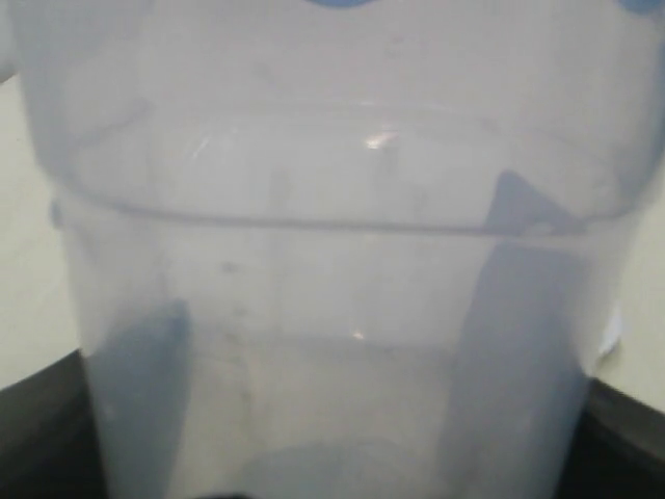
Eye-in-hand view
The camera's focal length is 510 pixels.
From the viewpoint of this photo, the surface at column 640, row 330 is 22.8cm away.
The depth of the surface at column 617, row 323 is 22.9cm.
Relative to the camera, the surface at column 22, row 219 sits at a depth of 31.8cm.
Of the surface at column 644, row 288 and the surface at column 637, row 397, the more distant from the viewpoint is the surface at column 644, row 288.
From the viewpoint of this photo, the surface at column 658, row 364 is 21.4cm away.
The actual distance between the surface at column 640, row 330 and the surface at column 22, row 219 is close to 34.2cm.
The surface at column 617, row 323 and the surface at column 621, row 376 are 2.8cm apart.
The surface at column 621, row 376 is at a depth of 21.1cm.
